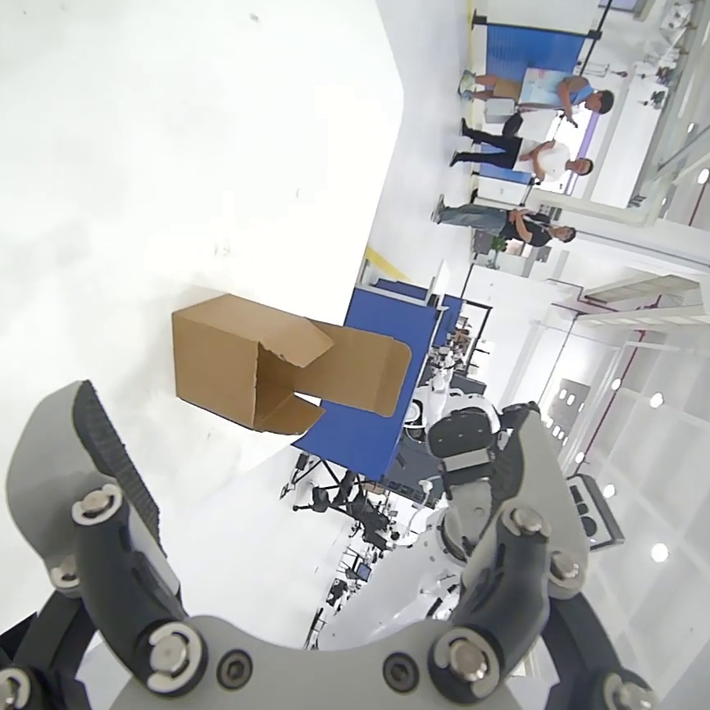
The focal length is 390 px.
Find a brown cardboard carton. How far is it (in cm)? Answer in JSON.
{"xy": [242, 356], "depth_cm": 29.9}
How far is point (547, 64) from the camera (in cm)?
355.7
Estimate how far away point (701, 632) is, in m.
3.807
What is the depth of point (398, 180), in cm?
304.3
